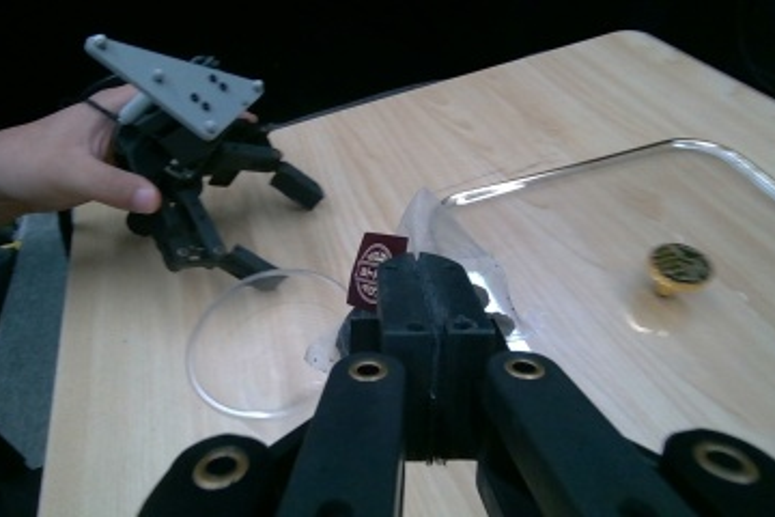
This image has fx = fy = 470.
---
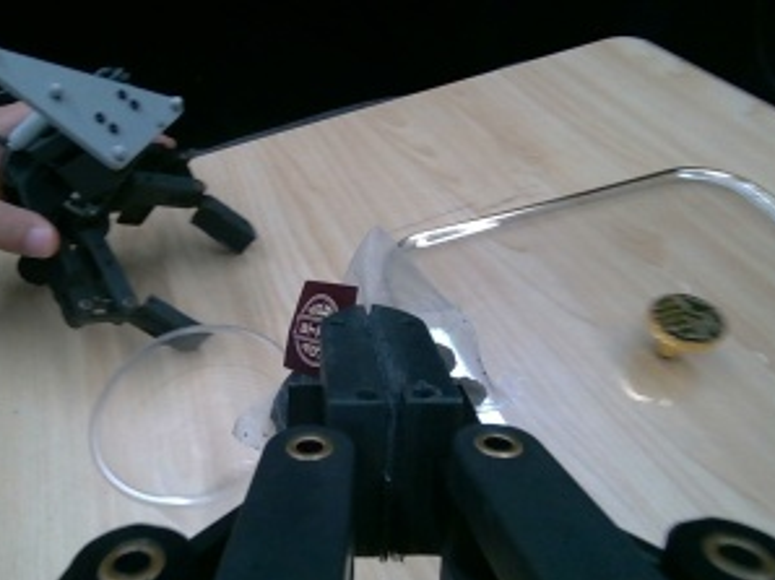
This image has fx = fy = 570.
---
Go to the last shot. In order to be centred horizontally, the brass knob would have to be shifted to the left.
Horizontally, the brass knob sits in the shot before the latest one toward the right.
